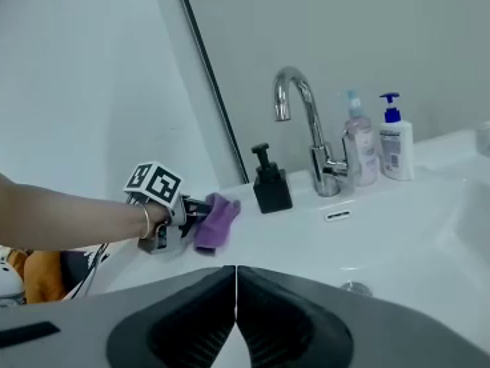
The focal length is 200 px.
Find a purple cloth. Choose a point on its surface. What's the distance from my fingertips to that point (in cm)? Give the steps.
Where the fingertips would meet: at (225, 264), depth ≈ 10.7 cm
Purple cloth: at (212, 232), depth ≈ 40.4 cm
Ahead = object depth - fingertip depth = 40.4 - 10.7 = 29.7 cm
Right of the fingertips ≈ -4.7 cm
Down from the fingertips ≈ 7.7 cm
Total distance = sqrt(ahead^2 + right^2 + down^2) = sqrt(29.7^2 + (-4.7)^2 + 7.7^2) = 31.0 cm
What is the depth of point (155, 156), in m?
0.555
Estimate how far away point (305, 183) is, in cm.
45.0
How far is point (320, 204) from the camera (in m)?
0.385
